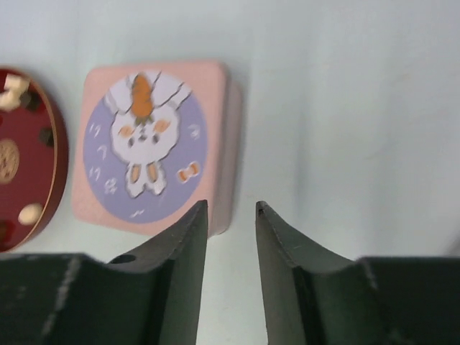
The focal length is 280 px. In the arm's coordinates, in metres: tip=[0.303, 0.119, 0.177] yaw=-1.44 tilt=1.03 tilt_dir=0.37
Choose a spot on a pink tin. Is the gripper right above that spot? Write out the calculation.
Pink tin: at (154, 154)
Spot straight below the gripper: (288, 203)
Gap right in the image ≈ -0.122 m
Gap up in the image ≈ 0.050 m
Image right, in the arm's axes = (cos(yaw), sin(yaw)) = (cos(-1.44), sin(-1.44)) = (0.130, -0.991)
Image up, in the arm's axes = (-sin(yaw), cos(yaw)) = (0.991, 0.130)
Move = gap right × image right + gap up × image up = -0.122 × (0.130, -0.991) + 0.050 × (0.991, 0.130) = (0.034, 0.127) m
Goal = tip + move = (0.303, 0.119) + (0.034, 0.127) = (0.337, 0.246) m
Distance to move = √(0.034² + 0.127²) = 0.131 m
Lined up (within 0.02 m)? 0.131 ≥ 0.02, so no
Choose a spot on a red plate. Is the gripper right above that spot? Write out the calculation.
Red plate: at (34, 174)
Spot straight below the gripper: (288, 203)
Gap right in the image ≈ -0.391 m
Gap up in the image ≈ 0.046 m
Image right, in the arm's axes = (cos(yaw), sin(yaw)) = (cos(-1.44), sin(-1.44)) = (0.130, -0.991)
Image up, in the arm's axes = (-sin(yaw), cos(yaw)) = (0.991, 0.130)
Move = gap right × image right + gap up × image up = -0.391 × (0.130, -0.991) + 0.046 × (0.991, 0.130) = (-0.005, 0.393) m
Goal = tip + move = (0.303, 0.119) + (-0.005, 0.393) = (0.298, 0.512) m
Distance to move = √((-0.005)² + 0.393²) = 0.393 m
Lined up (within 0.02 m)? 0.393 ≥ 0.02, so no
